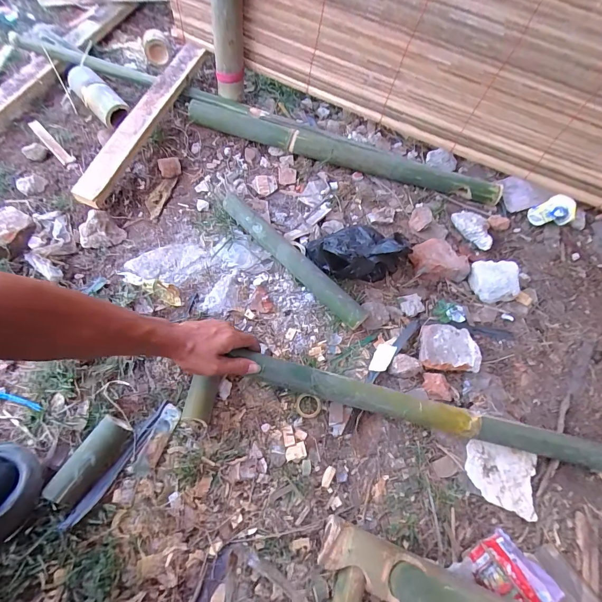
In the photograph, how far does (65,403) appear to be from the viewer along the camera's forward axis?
1.681ft

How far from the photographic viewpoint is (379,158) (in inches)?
32.17

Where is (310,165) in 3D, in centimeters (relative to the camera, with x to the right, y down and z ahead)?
(2.5, -34.0, 86.1)

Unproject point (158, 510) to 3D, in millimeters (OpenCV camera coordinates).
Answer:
(-196, 288, 471)

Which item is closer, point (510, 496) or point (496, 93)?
point (510, 496)

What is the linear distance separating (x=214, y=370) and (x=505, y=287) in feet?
1.926

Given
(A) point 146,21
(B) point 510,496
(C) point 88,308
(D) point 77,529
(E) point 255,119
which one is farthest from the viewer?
(A) point 146,21

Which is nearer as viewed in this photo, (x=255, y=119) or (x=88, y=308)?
(x=88, y=308)

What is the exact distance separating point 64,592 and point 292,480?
306mm

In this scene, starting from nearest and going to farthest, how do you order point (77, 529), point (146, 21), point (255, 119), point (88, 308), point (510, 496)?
point (88, 308)
point (77, 529)
point (510, 496)
point (255, 119)
point (146, 21)

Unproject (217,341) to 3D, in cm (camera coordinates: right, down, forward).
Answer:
(-11.5, 5.6, 47.4)

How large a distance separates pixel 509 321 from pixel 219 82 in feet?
2.906

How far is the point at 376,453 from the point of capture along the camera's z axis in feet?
1.820

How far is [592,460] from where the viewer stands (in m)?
0.535

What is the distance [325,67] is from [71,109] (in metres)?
0.619

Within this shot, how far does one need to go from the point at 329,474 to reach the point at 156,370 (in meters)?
0.322

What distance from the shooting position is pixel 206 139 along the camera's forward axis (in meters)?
0.857

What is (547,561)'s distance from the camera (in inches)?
19.93

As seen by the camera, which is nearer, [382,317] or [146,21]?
[382,317]

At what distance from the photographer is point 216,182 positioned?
789 millimetres

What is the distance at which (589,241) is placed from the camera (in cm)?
81.8

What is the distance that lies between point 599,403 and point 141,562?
79.0cm

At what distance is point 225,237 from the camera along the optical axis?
713 mm
